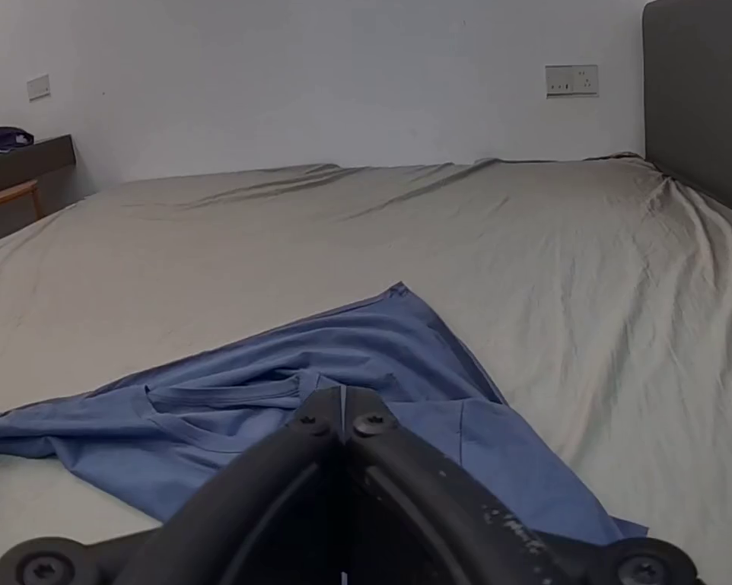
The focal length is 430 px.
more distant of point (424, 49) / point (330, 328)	point (424, 49)
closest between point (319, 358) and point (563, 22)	point (319, 358)
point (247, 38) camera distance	124 cm
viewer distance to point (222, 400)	45 cm
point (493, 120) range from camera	126 cm
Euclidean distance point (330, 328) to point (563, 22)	119 cm
